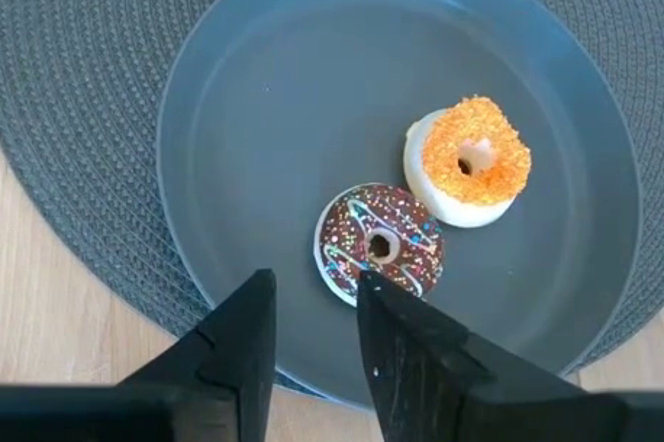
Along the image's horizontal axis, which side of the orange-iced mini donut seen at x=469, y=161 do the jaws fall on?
left
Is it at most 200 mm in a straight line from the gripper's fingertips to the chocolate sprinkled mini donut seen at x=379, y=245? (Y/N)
Y
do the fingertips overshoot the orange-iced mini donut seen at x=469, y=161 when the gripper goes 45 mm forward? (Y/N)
N
